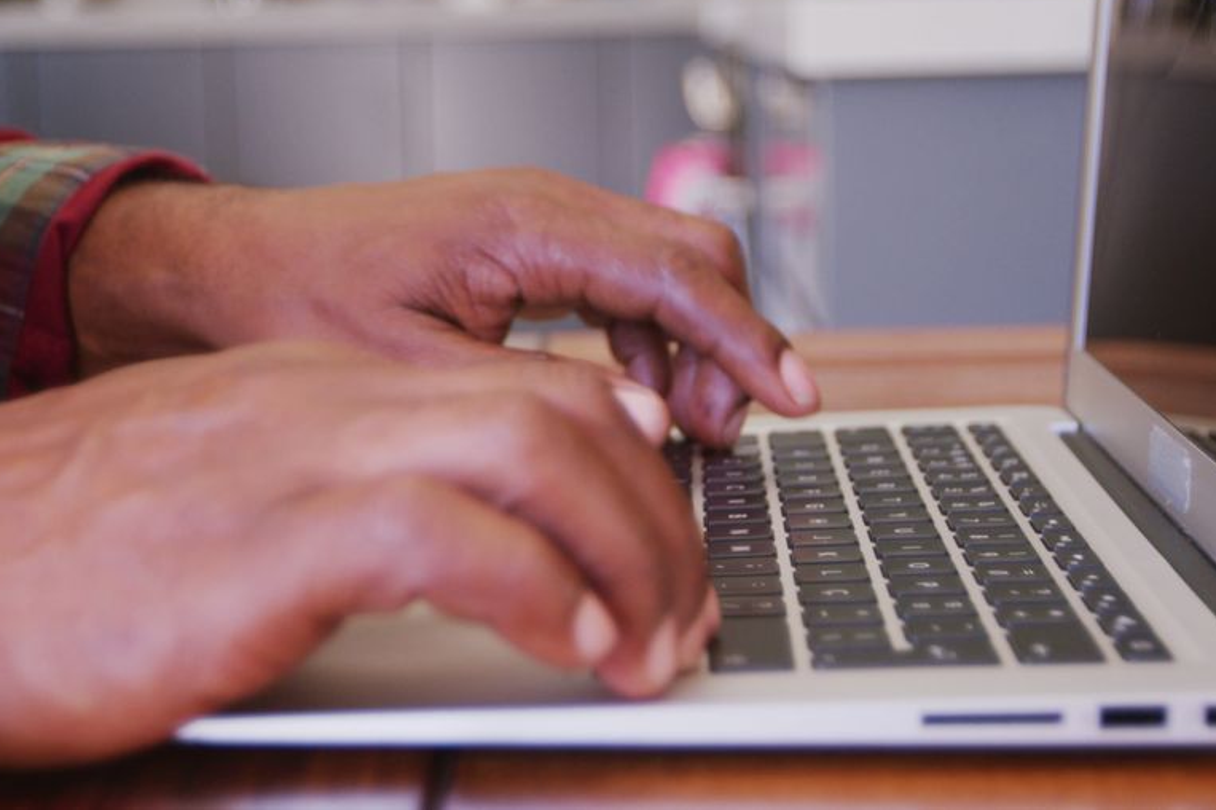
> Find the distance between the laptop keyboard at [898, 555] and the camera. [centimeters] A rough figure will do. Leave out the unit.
55
